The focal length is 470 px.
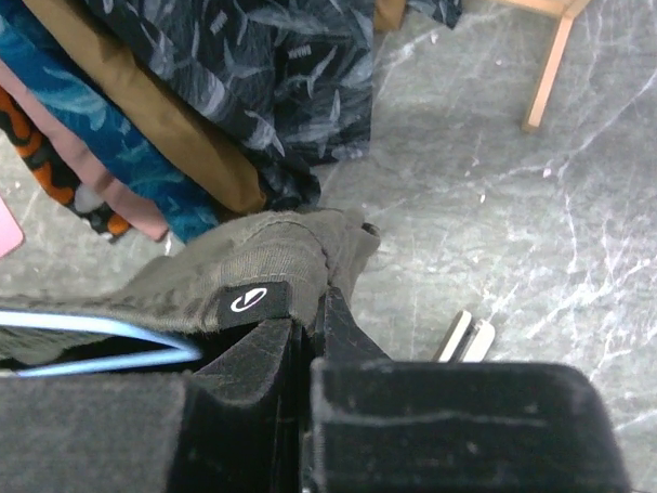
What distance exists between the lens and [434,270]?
51.0 centimetres

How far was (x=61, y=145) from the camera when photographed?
421 millimetres

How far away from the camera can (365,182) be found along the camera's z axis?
520mm

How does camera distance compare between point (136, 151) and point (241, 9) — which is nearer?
point (136, 151)

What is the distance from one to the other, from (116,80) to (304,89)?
0.22m

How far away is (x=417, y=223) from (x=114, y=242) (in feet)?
1.13

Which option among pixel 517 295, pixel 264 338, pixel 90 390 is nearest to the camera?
pixel 90 390

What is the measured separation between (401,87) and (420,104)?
1.16 inches

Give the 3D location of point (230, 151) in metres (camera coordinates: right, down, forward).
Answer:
(-0.094, -0.091, 0.447)

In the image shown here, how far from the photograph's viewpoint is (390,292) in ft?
1.68

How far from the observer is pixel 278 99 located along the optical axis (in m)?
0.51

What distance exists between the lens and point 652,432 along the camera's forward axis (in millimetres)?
487

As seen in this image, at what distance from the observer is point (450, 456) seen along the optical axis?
0.03 meters

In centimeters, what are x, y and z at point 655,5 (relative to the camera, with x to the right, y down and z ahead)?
(36.2, -26.6, 50.5)

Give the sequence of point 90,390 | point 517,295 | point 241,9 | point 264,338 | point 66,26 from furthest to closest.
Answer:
point 517,295 > point 241,9 > point 66,26 > point 264,338 > point 90,390

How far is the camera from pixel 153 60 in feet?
0.99

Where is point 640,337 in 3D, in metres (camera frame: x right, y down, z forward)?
(0.332, 0.097, 0.492)

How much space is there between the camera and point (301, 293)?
0.13 metres

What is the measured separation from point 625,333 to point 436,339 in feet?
0.66

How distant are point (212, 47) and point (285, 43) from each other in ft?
0.30

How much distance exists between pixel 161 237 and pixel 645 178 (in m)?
0.54

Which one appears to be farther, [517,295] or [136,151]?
[517,295]
